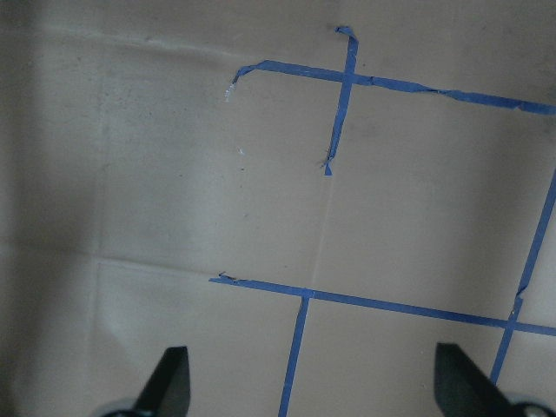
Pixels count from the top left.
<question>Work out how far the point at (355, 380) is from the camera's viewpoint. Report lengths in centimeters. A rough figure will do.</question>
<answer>The camera is 49 cm from the point at (355, 380).</answer>
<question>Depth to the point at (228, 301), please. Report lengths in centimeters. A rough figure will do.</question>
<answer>I'd say 47 cm.</answer>
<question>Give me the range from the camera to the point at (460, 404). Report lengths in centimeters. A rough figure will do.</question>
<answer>12 cm.</answer>
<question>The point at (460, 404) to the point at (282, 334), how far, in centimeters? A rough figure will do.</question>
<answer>It comes to 37 cm.</answer>
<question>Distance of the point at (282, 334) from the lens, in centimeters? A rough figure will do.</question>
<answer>It's roughly 48 cm from the lens.</answer>
